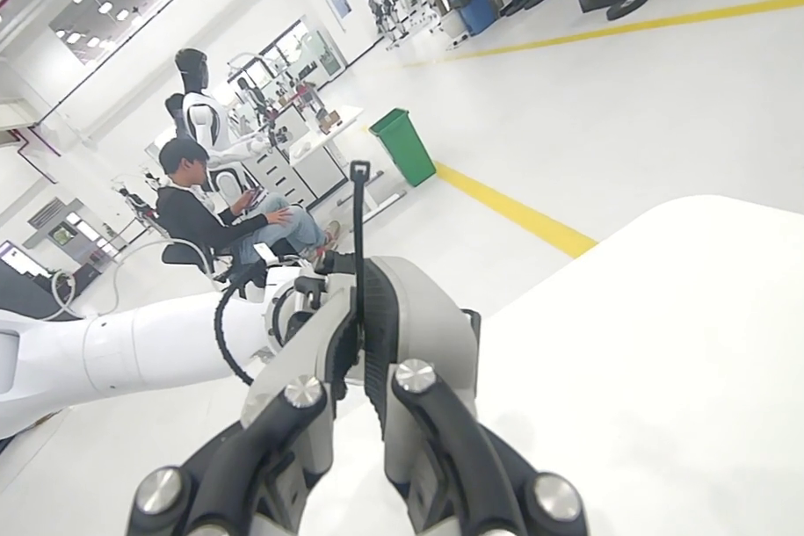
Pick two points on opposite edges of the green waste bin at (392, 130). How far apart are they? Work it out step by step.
Physical size ≈ 48.2 cm
Edge pixels: (385, 116), (429, 176)
Size in pixels = √((429 - 385)² + (176 - 116)²) = 74 px
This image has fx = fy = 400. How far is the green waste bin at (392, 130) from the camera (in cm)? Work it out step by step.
Depth = focal length × physical size / size in pixels = 400 × 48.2 / 74 = 260.5 cm
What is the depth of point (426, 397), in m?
0.081
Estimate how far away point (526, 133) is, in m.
2.304
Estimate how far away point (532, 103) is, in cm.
254.2
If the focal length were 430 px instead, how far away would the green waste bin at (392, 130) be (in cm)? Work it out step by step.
Depth = focal length × physical size / size in pixels = 430 × 48.2 / 74 = 280.1 cm
